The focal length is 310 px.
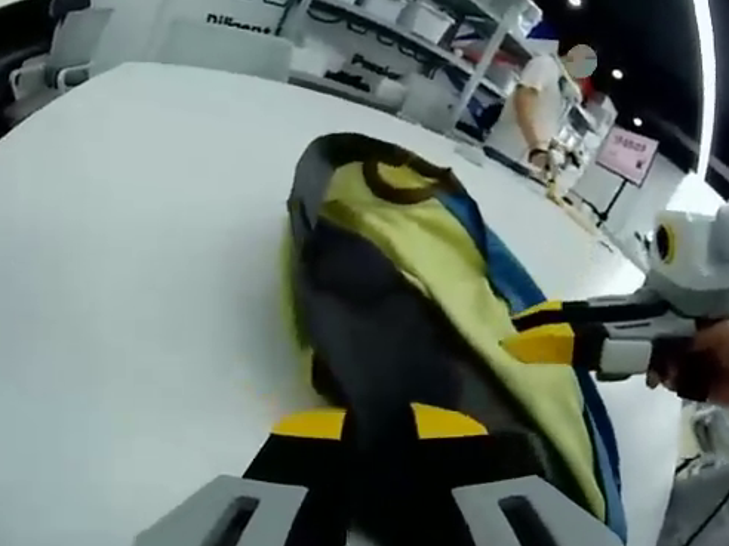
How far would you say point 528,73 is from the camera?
118.7cm

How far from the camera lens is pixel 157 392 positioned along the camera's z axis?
10.3 centimetres

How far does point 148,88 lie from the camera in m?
0.385

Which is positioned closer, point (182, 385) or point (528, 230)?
point (182, 385)

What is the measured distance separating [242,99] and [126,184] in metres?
0.390

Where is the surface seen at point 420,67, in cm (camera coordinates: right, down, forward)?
(50.6, -195.3, 248.8)

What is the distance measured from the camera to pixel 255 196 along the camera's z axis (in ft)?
0.809

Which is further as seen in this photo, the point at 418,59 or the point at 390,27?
the point at 418,59

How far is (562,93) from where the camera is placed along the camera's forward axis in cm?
121.8

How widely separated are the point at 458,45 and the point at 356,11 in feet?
4.610

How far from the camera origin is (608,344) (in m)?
0.134

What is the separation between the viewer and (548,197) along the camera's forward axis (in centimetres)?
130.5

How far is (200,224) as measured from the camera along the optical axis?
0.193m

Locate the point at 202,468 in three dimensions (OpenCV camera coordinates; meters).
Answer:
(-0.061, 0.073, 0.089)

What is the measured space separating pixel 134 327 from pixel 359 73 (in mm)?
2823

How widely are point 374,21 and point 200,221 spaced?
2140mm

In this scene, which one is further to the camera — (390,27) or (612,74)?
(612,74)

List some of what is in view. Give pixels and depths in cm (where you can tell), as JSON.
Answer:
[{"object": "person", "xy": [544, 92], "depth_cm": 118.3}, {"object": "garment", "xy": [417, 293]}, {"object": "white table", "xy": [91, 253]}]
